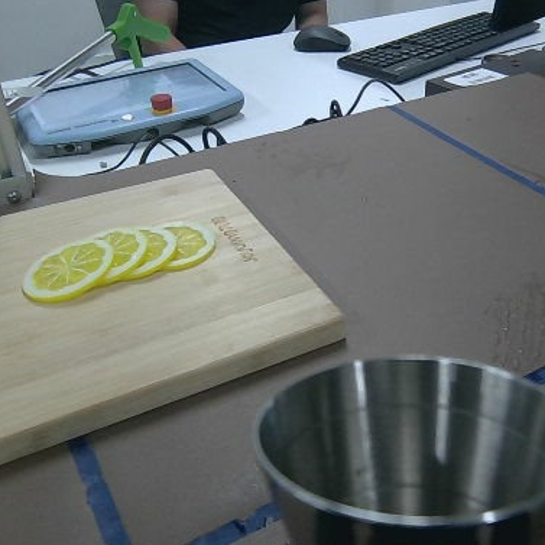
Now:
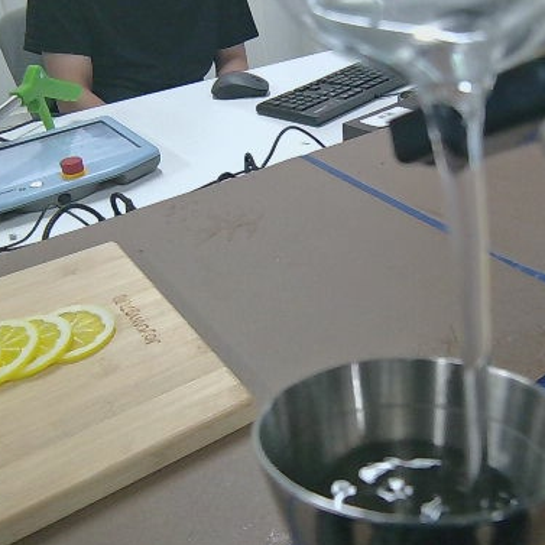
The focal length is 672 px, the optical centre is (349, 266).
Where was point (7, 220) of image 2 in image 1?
[98, 149]
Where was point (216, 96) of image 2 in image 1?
[297, 47]
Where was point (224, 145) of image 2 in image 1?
[305, 95]
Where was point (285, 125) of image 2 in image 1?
[366, 79]
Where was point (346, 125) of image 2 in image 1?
[429, 82]
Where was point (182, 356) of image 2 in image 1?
[278, 274]
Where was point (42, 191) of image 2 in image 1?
[132, 124]
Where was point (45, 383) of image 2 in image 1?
[153, 286]
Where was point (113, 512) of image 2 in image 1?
[214, 403]
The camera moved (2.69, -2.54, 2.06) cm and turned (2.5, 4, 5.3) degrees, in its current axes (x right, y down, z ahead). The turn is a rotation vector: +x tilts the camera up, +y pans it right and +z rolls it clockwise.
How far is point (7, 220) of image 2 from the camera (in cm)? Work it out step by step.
In image 1: (98, 149)
Lens distortion: small
With the camera's turn undone = (98, 149) rotated by (-2.5, -4, -5.3) degrees = (36, 202)
Parallax in x = 36 - 7 = 29 px
Pixels from centre = 36 - 349 = -313 px
Depth = (focal length * move right - pixels from centre * move ahead) / parallax = (672 * 2.69 - (-313) * 2.06) / 29 = (1807.68 - (-644.78)) / 29 = 2452.46 / 29 = 84.6 cm
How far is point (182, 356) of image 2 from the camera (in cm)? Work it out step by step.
In image 1: (278, 274)
Lens distortion: small
With the camera's turn undone = (278, 274) rotated by (-2.5, -4, -5.3) degrees = (232, 312)
Parallax in x = 232 - 182 = 50 px
Pixels from centre = 232 - 349 = -117 px
Depth = (focal length * move right - pixels from centre * move ahead) / parallax = (672 * 2.69 - (-117) * 2.06) / 50 = (1807.68 - (-241.02)) / 50 = 2048.7 / 50 = 41.0 cm
